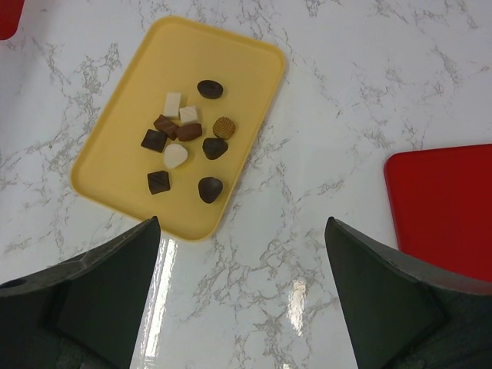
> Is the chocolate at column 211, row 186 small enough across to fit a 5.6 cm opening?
Yes.
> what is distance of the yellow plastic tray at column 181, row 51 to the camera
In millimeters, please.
Roughly 458 mm from the viewpoint.
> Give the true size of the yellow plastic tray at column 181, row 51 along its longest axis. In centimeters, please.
It's about 30.9 cm long.
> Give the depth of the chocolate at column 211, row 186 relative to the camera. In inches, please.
Maybe 15.0 in.
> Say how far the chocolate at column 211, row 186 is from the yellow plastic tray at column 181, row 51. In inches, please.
Best guess: 8.9 in.
